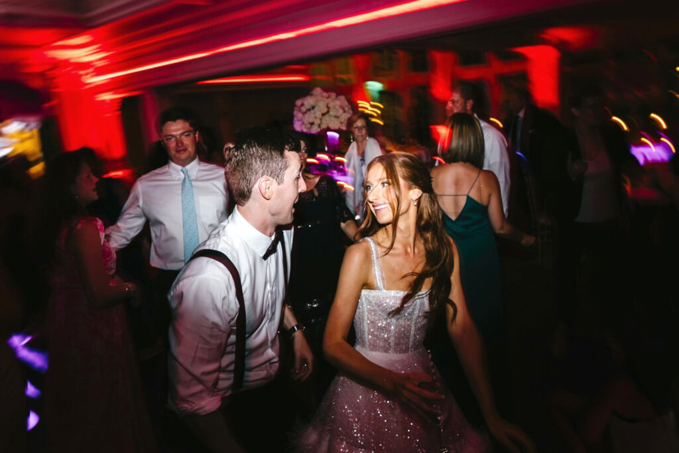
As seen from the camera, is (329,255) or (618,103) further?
(618,103)

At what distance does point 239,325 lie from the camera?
140 cm

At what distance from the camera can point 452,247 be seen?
1637mm

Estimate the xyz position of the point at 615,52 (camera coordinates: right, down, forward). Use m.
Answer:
(3.05, -1.92, 4.80)

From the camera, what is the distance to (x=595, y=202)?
134 inches

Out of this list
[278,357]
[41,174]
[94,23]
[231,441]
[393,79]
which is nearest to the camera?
[231,441]

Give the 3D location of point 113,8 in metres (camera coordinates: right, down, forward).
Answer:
(-2.49, -2.40, 4.77)

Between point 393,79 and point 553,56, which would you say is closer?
point 553,56

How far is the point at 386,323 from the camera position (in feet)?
5.10

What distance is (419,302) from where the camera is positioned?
155 cm

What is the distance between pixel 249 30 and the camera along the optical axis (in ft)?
15.6

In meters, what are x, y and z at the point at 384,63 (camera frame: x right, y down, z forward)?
(0.66, -2.42, 6.44)

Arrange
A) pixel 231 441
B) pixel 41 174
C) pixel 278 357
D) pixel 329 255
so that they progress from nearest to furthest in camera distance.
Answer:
pixel 231 441, pixel 278 357, pixel 329 255, pixel 41 174

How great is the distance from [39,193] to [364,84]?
4957 millimetres

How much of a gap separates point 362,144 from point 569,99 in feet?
9.69

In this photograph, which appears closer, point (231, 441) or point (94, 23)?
point (231, 441)

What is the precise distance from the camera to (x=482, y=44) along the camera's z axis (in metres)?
6.20

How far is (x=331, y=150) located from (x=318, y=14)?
133cm

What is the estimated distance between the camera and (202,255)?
1371mm

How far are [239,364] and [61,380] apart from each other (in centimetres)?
138

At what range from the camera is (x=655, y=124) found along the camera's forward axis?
4285mm

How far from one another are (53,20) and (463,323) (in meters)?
5.97

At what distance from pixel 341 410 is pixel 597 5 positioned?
2686 millimetres
